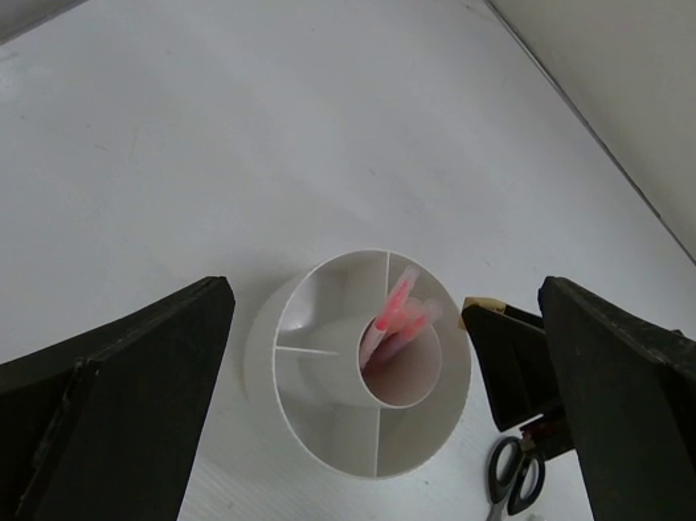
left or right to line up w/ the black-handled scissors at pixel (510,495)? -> Right
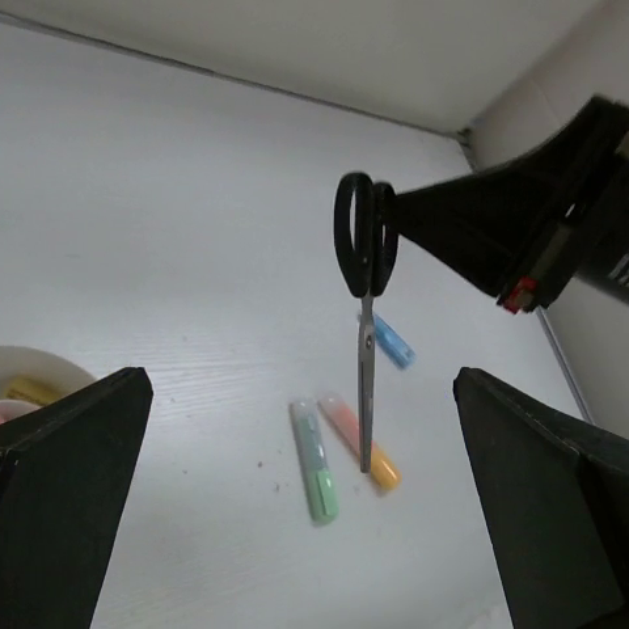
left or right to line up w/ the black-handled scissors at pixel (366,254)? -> Right
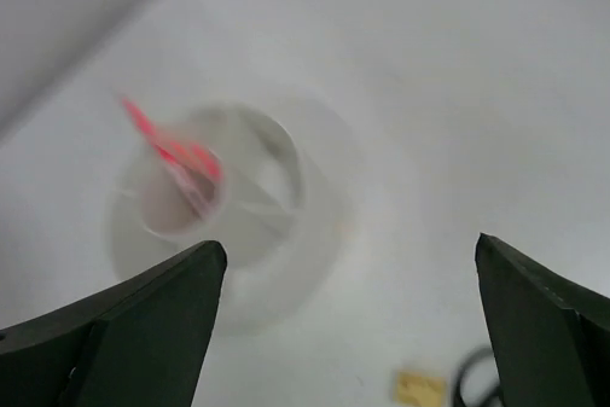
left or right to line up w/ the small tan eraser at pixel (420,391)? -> Right
